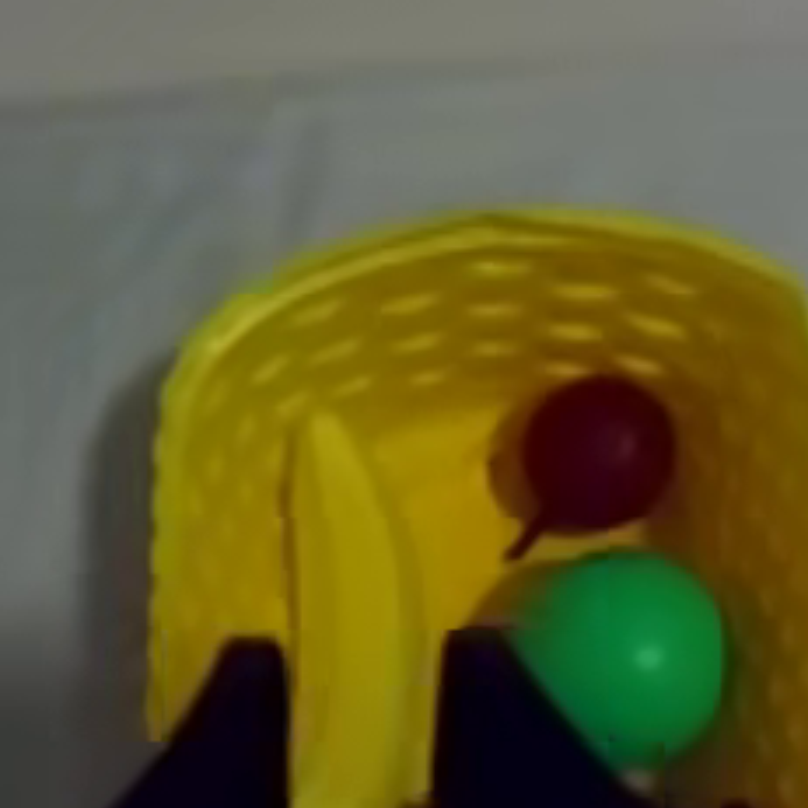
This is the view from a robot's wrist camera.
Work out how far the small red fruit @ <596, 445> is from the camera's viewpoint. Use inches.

16.3 in

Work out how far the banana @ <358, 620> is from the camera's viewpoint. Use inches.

16.7 in

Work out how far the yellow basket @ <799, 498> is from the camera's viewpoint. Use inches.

14.6 in

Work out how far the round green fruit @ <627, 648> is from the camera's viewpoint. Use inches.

14.5 in

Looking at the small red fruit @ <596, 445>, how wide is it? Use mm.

52 mm

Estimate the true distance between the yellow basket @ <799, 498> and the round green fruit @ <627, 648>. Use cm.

6.6 cm

